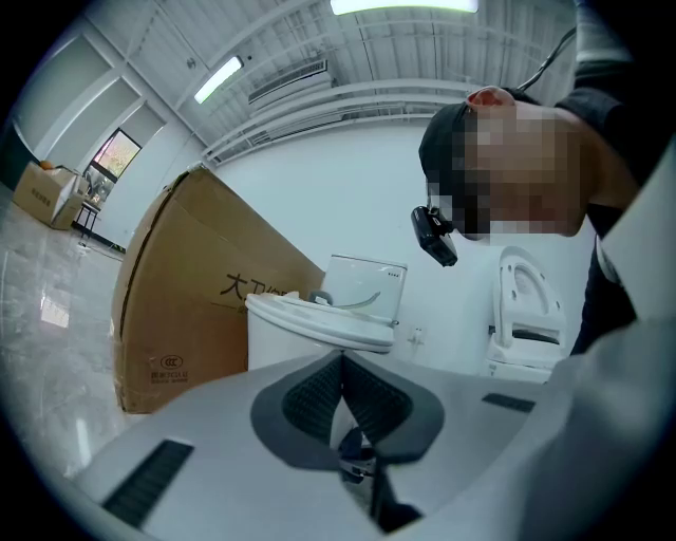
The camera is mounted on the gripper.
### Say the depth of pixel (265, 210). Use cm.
About 138.1 cm

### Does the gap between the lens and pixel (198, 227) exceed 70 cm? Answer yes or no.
No

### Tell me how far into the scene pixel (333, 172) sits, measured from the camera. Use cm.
About 128.6 cm

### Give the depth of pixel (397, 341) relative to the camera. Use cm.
About 73.1 cm

